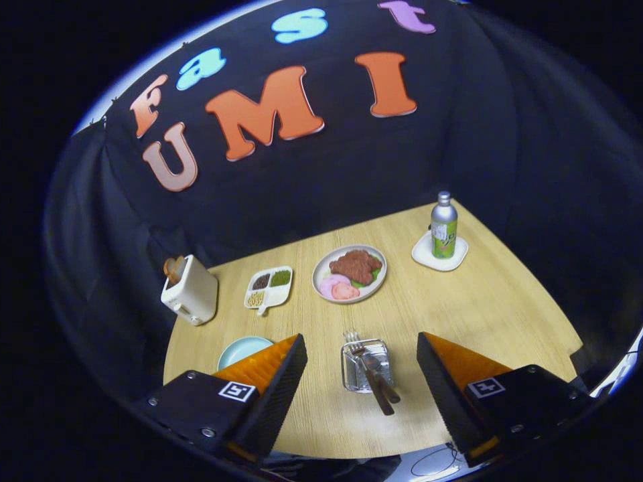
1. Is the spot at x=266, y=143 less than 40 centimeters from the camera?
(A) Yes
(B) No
B
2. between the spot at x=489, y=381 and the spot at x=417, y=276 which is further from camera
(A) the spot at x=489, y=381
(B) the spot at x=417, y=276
B
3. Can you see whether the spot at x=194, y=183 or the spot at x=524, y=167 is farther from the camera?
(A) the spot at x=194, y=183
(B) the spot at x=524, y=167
A
